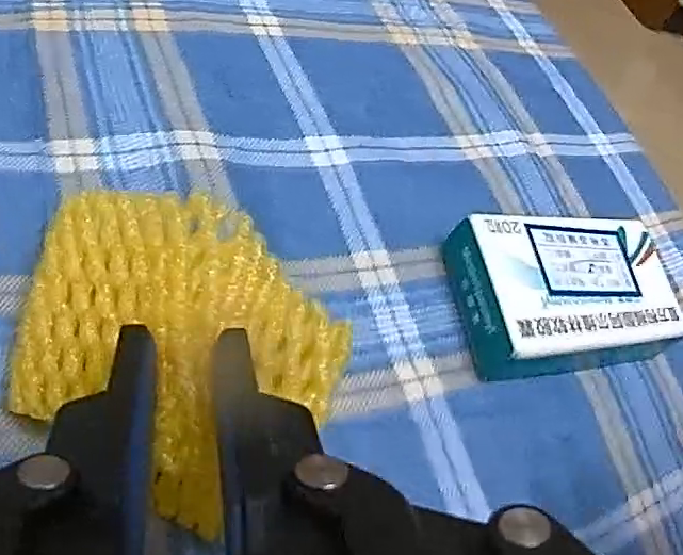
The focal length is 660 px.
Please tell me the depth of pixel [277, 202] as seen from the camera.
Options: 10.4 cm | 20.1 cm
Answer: 20.1 cm
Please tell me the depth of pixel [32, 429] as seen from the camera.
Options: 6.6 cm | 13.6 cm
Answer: 13.6 cm
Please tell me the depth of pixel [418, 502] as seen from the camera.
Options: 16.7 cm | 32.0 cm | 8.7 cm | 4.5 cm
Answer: 16.7 cm
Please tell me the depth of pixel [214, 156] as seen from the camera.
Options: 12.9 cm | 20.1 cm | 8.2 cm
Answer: 20.1 cm
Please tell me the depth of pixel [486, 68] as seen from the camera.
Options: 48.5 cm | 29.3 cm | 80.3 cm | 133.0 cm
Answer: 29.3 cm
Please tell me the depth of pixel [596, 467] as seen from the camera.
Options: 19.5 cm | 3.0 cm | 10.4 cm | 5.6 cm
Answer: 19.5 cm
